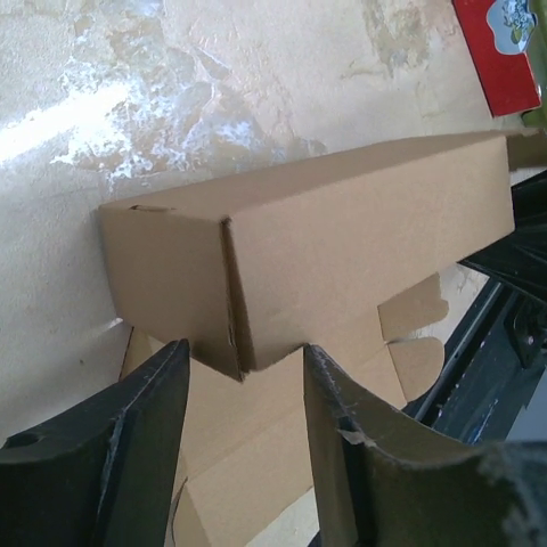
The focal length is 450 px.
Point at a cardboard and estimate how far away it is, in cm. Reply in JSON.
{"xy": [247, 264], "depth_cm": 13.1}
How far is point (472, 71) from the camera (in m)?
0.40
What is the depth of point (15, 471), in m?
0.05
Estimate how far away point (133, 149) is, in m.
0.20
